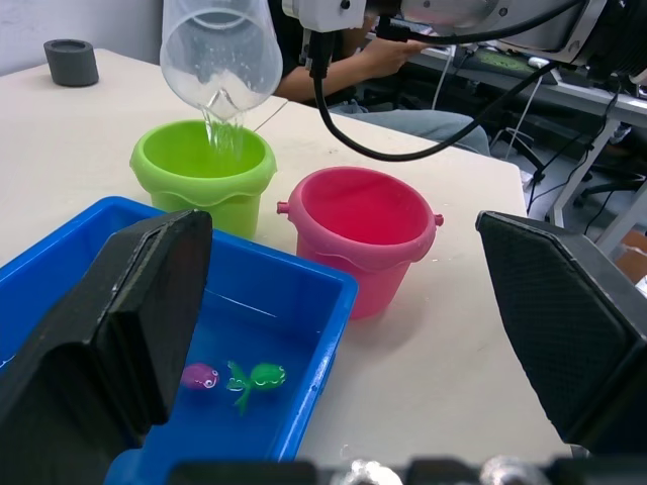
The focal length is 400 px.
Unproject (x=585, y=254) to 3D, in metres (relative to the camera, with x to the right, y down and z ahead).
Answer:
(0.047, 0.002, 0.069)

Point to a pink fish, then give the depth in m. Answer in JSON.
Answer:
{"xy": [199, 376], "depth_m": 0.245}

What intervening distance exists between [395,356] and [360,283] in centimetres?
7.1

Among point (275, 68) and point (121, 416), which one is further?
point (275, 68)

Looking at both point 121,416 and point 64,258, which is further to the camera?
point 64,258

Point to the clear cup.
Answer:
[219, 52]

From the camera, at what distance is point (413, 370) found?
0.302 metres

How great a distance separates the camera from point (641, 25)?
24.4 centimetres

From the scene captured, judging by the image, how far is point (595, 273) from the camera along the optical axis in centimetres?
6.5

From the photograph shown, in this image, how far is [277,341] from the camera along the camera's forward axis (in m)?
0.288

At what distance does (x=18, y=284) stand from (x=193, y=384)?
0.383ft

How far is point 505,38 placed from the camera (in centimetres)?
25.8

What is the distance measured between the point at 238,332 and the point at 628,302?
0.844 ft

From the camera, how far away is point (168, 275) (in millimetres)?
69

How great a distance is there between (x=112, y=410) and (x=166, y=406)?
0.010m

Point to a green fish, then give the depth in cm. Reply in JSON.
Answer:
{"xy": [264, 376], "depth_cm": 25.4}

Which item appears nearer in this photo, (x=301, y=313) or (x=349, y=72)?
(x=301, y=313)

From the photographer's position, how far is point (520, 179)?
588 mm

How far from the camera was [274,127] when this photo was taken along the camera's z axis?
59.4 centimetres

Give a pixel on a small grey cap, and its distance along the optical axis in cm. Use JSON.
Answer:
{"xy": [72, 62], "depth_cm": 58.9}

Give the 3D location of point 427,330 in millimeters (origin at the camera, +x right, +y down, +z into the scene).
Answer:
(90, 76, 335)
